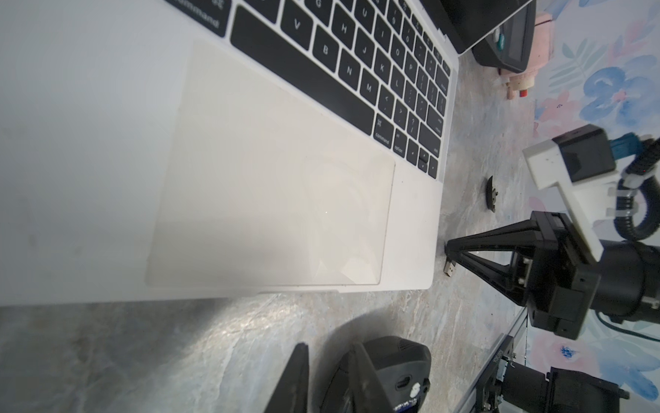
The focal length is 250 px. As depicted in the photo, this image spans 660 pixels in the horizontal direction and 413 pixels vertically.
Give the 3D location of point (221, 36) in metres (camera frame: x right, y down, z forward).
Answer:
(-0.043, -0.062, 0.098)

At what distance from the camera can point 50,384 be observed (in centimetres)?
7.2

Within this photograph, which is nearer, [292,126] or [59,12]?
[59,12]

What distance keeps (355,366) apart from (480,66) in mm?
379

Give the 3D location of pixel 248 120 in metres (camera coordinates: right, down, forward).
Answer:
(-0.035, -0.035, 0.108)

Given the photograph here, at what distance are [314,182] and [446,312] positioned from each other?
0.241 m

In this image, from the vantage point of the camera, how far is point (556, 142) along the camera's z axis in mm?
195

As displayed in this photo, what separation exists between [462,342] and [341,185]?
0.302 meters

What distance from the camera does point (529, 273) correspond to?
0.743 ft

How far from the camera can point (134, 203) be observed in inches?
3.25

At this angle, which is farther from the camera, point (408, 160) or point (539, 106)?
point (539, 106)

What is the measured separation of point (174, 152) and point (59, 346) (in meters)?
0.065

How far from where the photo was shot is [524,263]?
0.772 feet

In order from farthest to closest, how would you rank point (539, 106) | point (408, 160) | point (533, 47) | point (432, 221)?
1. point (539, 106)
2. point (533, 47)
3. point (432, 221)
4. point (408, 160)

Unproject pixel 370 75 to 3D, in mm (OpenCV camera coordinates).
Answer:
(26, -78, 161)

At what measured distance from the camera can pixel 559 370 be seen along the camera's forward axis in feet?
1.271

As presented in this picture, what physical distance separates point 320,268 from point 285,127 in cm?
7.3

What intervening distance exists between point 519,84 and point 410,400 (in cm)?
41.9

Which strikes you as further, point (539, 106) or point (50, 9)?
point (539, 106)

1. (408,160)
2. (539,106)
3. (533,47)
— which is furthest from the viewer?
(539,106)

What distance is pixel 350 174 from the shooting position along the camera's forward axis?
0.503ft

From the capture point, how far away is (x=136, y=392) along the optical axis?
0.087 m

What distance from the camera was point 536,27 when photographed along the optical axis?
326 mm
